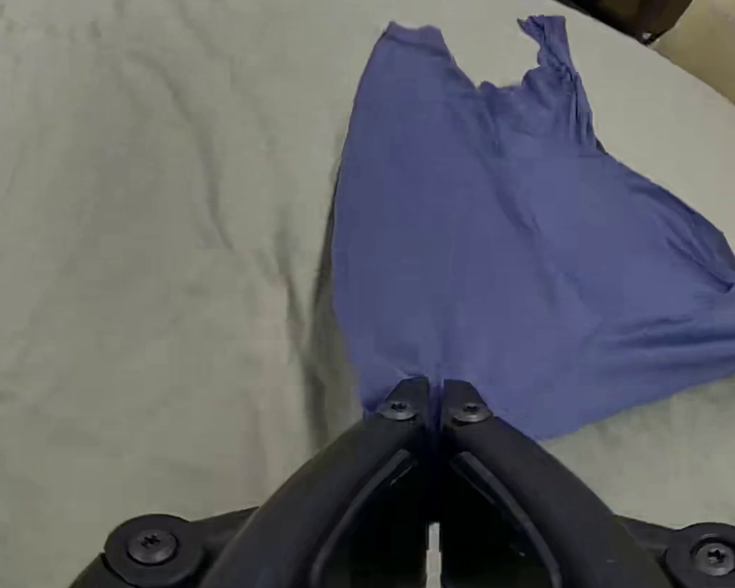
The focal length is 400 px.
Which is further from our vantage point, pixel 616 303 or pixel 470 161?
pixel 470 161

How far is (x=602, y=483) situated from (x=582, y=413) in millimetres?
51

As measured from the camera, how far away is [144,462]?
184 millimetres

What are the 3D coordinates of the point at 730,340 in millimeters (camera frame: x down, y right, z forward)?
(62, 315, 264)

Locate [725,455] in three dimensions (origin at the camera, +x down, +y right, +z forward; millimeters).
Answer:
(159, 285, 238)

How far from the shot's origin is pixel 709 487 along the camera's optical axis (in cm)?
22.3

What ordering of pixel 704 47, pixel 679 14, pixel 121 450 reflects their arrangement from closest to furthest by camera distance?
1. pixel 121 450
2. pixel 679 14
3. pixel 704 47

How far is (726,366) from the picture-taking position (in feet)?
0.86

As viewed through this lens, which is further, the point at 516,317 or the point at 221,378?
the point at 516,317

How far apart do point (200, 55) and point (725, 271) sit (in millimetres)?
604

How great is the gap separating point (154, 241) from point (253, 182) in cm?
8.2

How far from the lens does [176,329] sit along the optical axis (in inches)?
8.65

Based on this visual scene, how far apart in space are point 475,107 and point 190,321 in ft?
1.06

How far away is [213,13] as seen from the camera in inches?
14.51

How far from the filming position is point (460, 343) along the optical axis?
0.782 ft

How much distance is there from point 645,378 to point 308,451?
0.23 meters

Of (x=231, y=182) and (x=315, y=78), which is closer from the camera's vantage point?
(x=231, y=182)

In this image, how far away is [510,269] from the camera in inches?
10.65

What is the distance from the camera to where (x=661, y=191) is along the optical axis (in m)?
0.37

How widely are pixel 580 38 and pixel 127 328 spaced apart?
888mm

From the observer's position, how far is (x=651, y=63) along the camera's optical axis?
722 mm

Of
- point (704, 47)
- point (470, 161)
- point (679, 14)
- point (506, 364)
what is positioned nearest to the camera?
point (506, 364)

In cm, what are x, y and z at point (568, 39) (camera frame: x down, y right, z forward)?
(-48.8, 38.4, 60.7)
